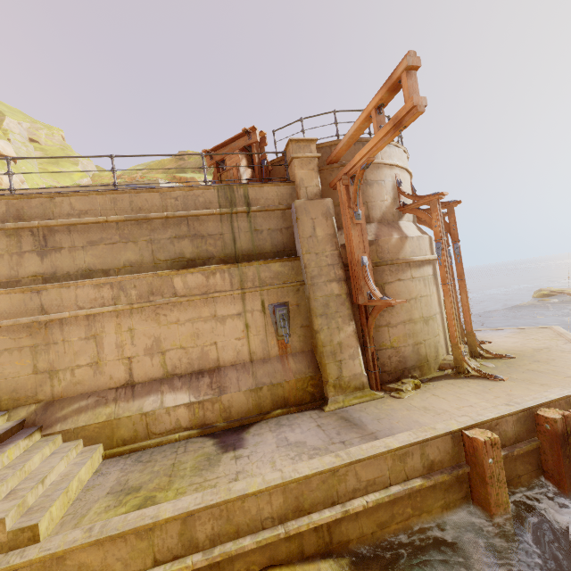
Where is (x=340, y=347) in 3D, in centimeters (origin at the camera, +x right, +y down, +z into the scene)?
(138, 156, 720)

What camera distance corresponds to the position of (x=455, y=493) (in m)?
5.18

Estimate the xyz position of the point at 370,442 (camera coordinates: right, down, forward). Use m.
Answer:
(1.53, 2.82, 5.11)

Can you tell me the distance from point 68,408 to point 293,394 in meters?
4.96

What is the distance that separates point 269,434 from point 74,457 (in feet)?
12.5

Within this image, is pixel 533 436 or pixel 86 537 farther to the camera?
pixel 533 436

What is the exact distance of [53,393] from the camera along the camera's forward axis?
6.21m

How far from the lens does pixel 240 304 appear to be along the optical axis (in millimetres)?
7246

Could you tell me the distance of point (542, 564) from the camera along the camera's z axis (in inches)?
197

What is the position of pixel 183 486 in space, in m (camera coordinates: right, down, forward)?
(-1.67, 3.29, 4.67)

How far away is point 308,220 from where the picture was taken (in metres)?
7.57

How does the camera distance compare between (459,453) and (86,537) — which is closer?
(86,537)

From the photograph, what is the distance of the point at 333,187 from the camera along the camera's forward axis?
27.0ft

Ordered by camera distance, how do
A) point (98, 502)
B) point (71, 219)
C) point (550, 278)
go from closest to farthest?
point (98, 502), point (71, 219), point (550, 278)

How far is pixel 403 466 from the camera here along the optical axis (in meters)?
4.97

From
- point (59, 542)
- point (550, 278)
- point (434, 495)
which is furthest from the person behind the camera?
point (550, 278)

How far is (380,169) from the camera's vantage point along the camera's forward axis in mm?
8516

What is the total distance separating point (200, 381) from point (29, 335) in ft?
12.3

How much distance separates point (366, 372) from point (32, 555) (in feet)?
22.7

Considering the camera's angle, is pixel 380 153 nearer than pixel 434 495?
No

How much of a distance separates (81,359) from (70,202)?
3629 millimetres

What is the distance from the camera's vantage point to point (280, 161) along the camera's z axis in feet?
29.0

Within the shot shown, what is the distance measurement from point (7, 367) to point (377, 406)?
8106 mm
